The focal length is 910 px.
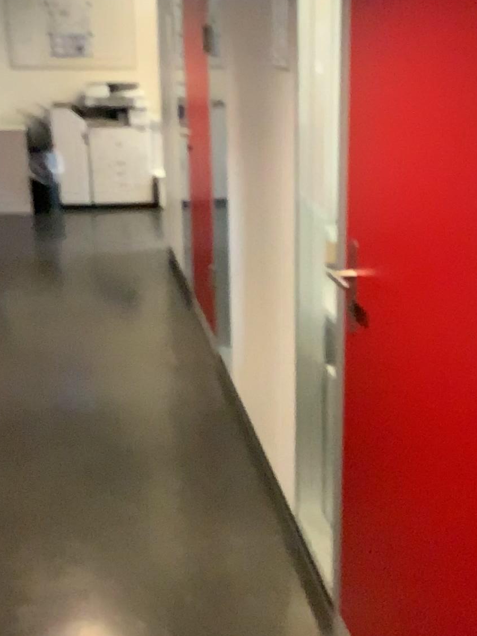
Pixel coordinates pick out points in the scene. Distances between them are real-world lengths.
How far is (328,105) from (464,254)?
1.14 meters

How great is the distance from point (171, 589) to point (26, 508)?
763 millimetres

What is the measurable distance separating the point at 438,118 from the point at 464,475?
0.63 meters

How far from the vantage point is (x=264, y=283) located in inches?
129

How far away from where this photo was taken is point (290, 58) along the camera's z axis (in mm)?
2790

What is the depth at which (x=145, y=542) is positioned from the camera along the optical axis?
10.0 ft

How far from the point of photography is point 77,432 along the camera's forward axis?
155 inches

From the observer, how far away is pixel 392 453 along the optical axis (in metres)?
1.97

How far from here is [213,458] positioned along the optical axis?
368cm

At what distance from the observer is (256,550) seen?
117 inches

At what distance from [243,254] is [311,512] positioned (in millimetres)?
1097

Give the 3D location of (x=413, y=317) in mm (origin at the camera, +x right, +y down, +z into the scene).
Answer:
(346, 0, 1789)

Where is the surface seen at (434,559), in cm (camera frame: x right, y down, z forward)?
(38, 47, 175)

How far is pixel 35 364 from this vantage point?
4782mm

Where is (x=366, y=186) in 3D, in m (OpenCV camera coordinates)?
(0.29, -0.29, 2.02)

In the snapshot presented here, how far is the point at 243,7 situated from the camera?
10.4 feet
